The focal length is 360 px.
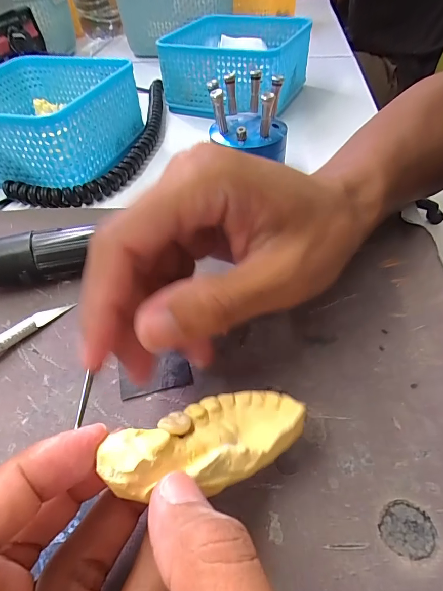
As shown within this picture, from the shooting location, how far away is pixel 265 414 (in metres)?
0.133

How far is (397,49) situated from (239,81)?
3.097 ft

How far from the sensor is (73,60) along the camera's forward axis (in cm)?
33.8

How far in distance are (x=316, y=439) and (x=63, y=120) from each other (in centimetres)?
25.7

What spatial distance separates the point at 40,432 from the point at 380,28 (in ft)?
3.965

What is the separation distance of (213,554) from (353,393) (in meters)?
0.107

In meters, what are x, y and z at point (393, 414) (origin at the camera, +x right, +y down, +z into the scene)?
(0.074, 0.051, 0.157)

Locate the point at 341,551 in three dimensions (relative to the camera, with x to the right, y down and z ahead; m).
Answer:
(0.041, 0.087, 0.125)

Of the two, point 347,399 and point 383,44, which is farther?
point 383,44

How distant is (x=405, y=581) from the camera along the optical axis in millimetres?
119

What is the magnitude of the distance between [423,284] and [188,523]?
0.181 m

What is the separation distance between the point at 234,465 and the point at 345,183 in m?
0.134

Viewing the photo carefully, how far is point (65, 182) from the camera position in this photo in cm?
28.0

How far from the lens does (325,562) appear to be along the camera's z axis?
123 millimetres

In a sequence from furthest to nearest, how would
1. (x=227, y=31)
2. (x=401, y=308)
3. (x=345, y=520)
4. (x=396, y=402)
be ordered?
(x=227, y=31)
(x=401, y=308)
(x=396, y=402)
(x=345, y=520)

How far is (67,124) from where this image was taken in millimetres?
255

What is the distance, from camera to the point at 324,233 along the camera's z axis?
0.472 ft

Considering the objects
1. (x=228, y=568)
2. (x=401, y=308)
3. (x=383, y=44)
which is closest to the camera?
(x=228, y=568)

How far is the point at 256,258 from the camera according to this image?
0.134 metres

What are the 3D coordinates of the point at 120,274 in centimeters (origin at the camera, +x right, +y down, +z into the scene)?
(-3.3, -0.7, 12.0)

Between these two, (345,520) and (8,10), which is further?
(8,10)

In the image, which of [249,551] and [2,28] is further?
[2,28]

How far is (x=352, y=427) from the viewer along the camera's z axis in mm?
153
